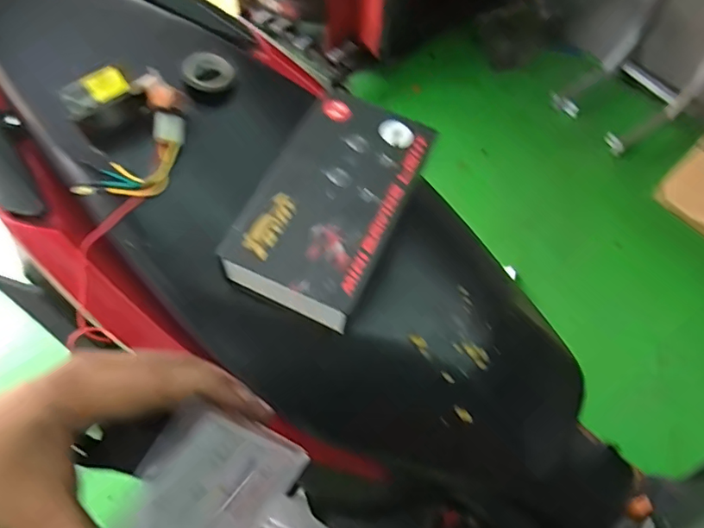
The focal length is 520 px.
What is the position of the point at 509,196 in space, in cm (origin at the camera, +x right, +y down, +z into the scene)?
(56.6, -24.4, 186.2)

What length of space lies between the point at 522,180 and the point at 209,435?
5.836 ft

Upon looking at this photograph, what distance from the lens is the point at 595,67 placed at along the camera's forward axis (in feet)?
6.37

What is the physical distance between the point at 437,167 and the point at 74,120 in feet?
5.14

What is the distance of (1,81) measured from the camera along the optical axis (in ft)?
1.99

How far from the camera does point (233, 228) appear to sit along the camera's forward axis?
0.45 metres

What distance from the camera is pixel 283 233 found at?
1.505 ft

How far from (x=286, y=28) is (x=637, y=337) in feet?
5.08

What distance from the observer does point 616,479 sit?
90.1 centimetres

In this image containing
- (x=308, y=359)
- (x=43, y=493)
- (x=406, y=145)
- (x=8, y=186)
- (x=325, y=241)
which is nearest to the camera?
(x=43, y=493)

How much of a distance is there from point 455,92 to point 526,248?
64.1cm

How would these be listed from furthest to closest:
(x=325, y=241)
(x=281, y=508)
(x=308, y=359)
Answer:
1. (x=281, y=508)
2. (x=308, y=359)
3. (x=325, y=241)

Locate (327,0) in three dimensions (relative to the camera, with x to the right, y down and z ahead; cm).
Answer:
(-8.1, -86.4, 169.7)

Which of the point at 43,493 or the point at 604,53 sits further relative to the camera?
the point at 604,53

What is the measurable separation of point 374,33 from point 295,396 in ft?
5.11

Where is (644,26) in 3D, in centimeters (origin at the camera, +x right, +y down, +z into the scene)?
(104.0, -84.4, 183.7)

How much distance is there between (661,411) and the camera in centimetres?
127.7

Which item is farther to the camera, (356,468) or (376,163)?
(356,468)

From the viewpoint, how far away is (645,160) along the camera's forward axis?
182.3cm

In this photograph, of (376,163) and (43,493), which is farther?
(376,163)

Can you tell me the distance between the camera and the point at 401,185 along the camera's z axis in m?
0.49

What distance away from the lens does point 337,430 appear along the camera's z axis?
2.011 feet

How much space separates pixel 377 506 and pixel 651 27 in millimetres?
1894
